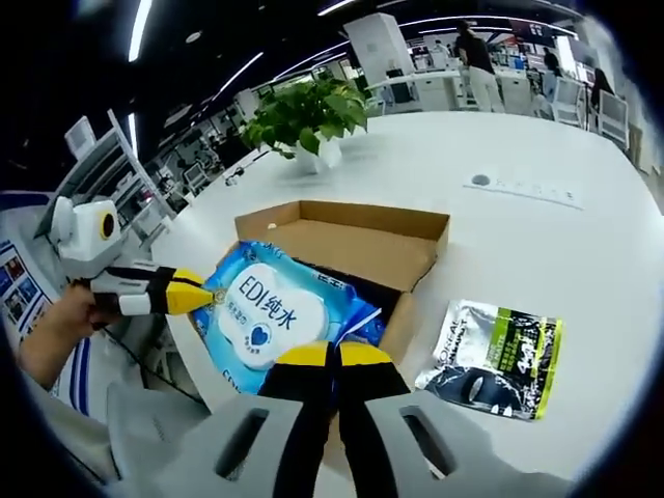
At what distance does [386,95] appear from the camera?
12.115 feet

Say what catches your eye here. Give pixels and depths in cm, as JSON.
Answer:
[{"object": "potted plant", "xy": [306, 114], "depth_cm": 49.2}]

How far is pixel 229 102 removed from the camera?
189.57 inches

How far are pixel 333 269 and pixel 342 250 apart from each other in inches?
2.22

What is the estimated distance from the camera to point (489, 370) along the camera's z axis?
15.4 centimetres

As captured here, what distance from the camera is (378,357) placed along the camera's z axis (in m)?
0.09

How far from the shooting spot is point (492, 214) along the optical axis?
0.29 m

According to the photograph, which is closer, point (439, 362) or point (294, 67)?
point (439, 362)

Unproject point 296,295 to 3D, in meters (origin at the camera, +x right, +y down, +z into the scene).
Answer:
(-0.027, 0.037, 0.157)

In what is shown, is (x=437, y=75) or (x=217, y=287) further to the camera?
(x=437, y=75)

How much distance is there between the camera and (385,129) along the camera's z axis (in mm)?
752

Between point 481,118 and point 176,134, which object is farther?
point 176,134

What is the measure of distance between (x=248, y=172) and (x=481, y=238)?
110.8 centimetres

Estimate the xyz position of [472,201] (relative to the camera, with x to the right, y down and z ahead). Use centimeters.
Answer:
(24.8, -7.7, 32.7)

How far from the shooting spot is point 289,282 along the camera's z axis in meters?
0.17

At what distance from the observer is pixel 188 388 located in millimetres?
1063

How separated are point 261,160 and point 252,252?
112.5 centimetres

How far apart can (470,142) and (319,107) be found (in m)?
0.42
